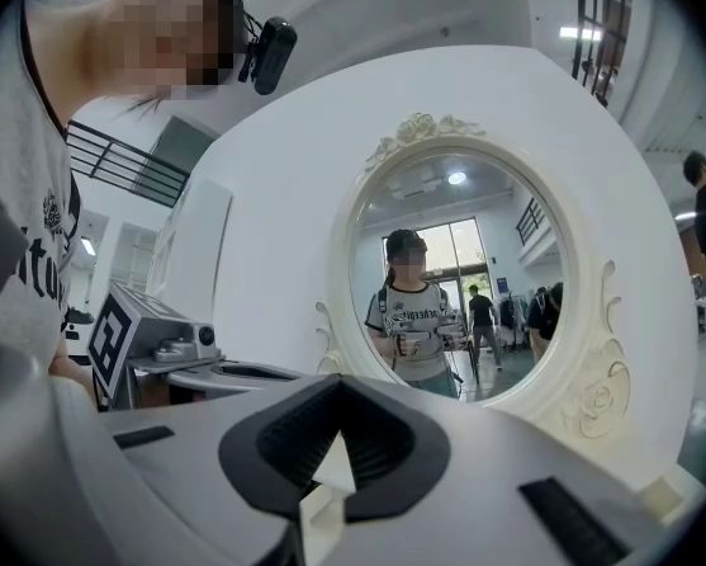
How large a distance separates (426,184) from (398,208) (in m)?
0.088

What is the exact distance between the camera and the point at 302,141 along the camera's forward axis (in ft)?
2.287

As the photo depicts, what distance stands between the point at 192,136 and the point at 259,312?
4273 mm

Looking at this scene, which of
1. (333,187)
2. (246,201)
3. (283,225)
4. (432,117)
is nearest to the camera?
(432,117)

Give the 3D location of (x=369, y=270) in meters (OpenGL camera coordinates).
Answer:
(0.038, 0.027, -0.434)

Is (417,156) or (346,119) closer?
(417,156)

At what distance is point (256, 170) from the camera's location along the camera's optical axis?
0.862 metres

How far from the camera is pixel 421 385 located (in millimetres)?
338

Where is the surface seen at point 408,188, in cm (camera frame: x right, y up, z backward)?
(13.4, 22.4, -41.7)

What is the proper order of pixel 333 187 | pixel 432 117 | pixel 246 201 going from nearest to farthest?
1. pixel 432 117
2. pixel 333 187
3. pixel 246 201

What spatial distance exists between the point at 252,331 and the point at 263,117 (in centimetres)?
162.3

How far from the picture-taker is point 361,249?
0.450 metres

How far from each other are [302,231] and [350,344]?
1.216ft

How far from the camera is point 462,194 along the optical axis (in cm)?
36.8

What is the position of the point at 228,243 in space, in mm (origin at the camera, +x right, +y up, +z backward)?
(-622, 198, -840)

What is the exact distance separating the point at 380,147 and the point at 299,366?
1.960ft

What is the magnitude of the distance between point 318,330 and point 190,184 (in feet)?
3.525

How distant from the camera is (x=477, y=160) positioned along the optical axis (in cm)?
34.3

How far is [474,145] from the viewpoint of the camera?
32.0 cm

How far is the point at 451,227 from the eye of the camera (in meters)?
0.375

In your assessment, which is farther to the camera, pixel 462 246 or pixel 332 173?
pixel 332 173

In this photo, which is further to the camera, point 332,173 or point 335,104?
point 335,104

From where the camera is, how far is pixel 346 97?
0.621 m
